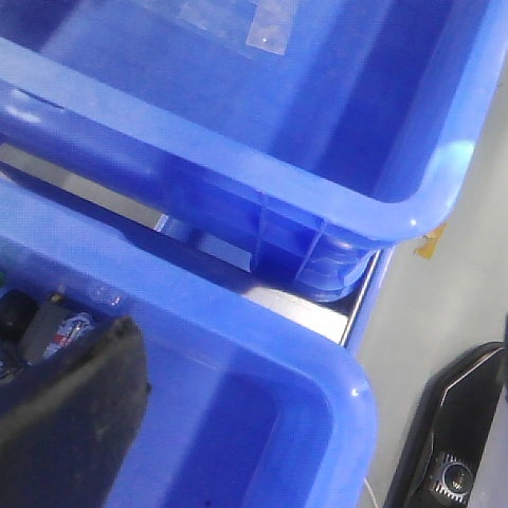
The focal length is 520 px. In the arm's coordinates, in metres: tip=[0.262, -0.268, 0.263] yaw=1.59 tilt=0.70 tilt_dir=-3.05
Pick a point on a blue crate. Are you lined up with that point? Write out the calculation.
Blue crate: at (304, 131)
Going straight down, the gripper lands at: (326, 394)
Error right in the picture ≈ -0.021 m
Error up in the picture ≈ 0.185 m
Picture right, in the arm's axes = (cos(yaw), sin(yaw)) = (cos(1.59), sin(1.59)) = (-0.019, 1.000)
Picture up, in the arm's axes = (-sin(yaw), cos(yaw)) = (-1.000, -0.019)
Move = error right × picture right + error up × picture up = -0.021 × (-0.019, 1.000) + 0.185 × (-1.000, -0.019) = (-0.185, -0.025) m
New position = tip + move = (0.262, -0.268) + (-0.185, -0.025) = (0.077, -0.293) m
Length of the move = √((-0.185)² + (-0.025)²) = 0.187 m
Lined up (within 0.02 m)? 0.187 ≥ 0.02, so no
